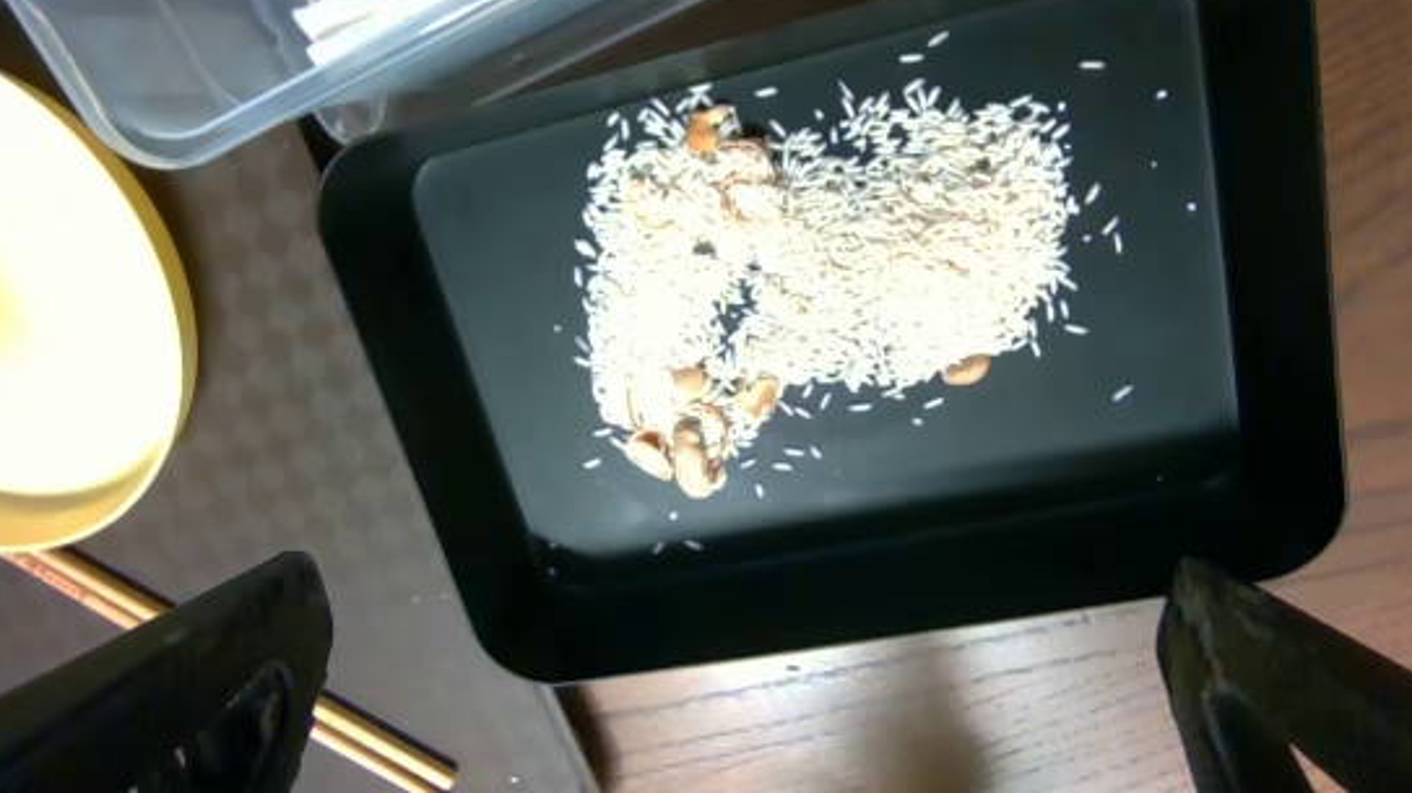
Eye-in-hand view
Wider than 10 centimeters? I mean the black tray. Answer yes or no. yes
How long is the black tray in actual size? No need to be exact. Around 27 centimeters long.
